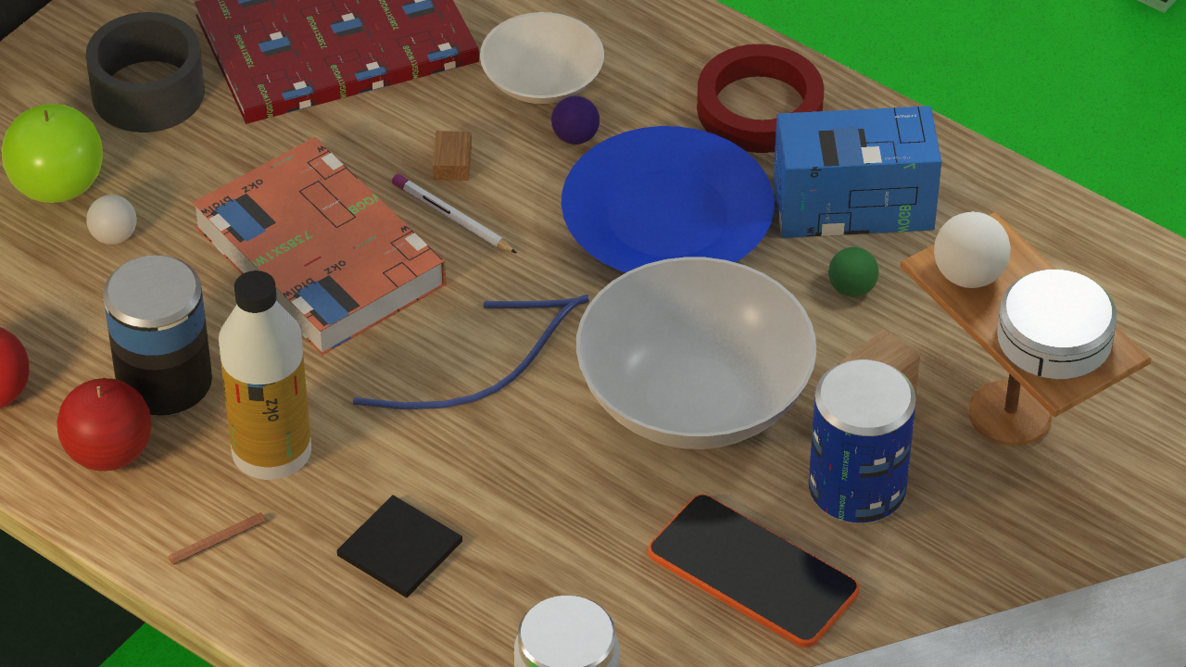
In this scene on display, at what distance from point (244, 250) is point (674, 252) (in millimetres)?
343

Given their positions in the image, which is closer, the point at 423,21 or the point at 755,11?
the point at 423,21

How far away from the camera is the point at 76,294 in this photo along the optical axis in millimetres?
2818

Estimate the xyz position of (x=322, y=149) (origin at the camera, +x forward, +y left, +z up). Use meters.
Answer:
(2.886, 0.220, 0.149)

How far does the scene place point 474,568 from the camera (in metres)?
2.634

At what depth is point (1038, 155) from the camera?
4181mm

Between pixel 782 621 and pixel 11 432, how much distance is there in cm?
61.3

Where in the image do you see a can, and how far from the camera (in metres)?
(158,333), 2.657 metres

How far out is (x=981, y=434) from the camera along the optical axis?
8.916ft

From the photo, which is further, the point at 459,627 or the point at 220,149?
the point at 220,149

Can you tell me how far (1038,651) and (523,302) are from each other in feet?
1.683

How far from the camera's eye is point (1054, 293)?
2.606 m

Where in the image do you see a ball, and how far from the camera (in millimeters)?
(111, 220), 2825 millimeters

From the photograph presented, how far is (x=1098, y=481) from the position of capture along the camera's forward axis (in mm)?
2691

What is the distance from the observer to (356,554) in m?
2.634

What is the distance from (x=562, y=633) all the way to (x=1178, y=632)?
47.5 cm

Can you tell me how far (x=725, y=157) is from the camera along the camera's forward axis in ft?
9.519

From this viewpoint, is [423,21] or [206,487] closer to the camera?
[206,487]

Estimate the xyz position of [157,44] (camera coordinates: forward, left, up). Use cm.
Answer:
(298.0, 36.6, 24.3)
